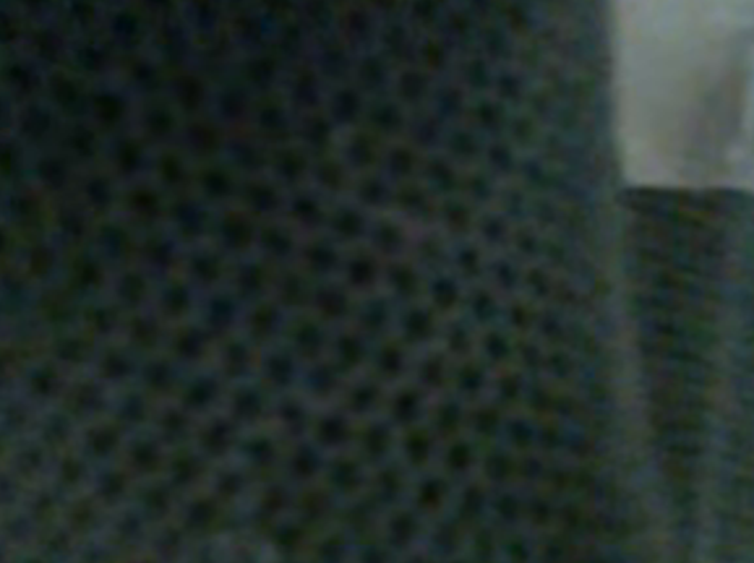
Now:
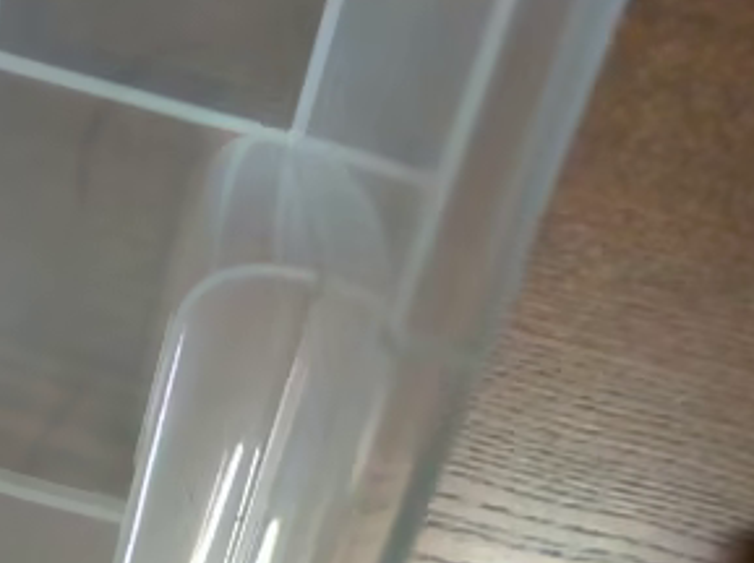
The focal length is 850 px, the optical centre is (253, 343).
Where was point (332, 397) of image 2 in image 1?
out of view
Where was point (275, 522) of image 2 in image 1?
out of view
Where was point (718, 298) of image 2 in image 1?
out of view
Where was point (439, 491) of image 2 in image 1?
out of view
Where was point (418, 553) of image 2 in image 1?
out of view
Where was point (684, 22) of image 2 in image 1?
out of view
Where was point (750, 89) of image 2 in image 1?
out of view
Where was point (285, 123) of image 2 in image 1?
out of view
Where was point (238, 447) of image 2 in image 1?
out of view
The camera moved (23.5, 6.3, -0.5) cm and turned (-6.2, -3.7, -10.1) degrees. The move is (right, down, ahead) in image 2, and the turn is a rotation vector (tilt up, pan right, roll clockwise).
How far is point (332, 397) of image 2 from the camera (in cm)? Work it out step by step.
Match in image 1: out of view, so can't triangulate
Estimated depth ≈ 21.0 cm
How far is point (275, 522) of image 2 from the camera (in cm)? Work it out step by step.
Match in image 1: out of view, so can't triangulate
Estimated depth ≈ 22.2 cm
